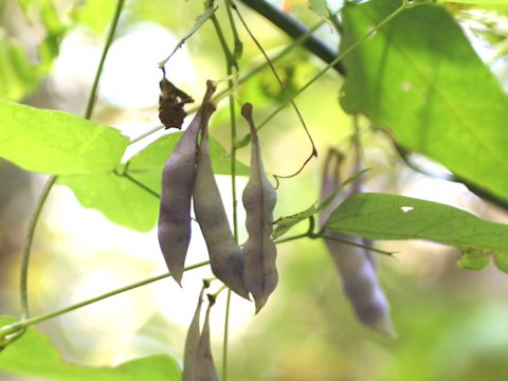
> Report the depth value at the broad green leaf at (128, 192). Reply in plain English.
Its depth is about 33.5 centimetres.
> What's the cluster of bean pods at (213, 213)'s width? Reply in plain English.
It measures about 2.4 centimetres.
> How much length does the hanging seed pod at (258, 224) have? Reply in plain English.
Looks like 4.1 centimetres.
> what length is the cluster of bean pods at (213, 213)
Reply in plain English.
Looks like 4.6 centimetres.
> I want to know how far the thin tendril is from the camera. Reply in plain English.
It's roughly 27.9 centimetres from the lens.
> In three-dimensional space, how far apart are the hanging seed pod at (258, 224) and the broad green leaf at (128, 192)? Reply in plain English.
roughly 8.7 centimetres
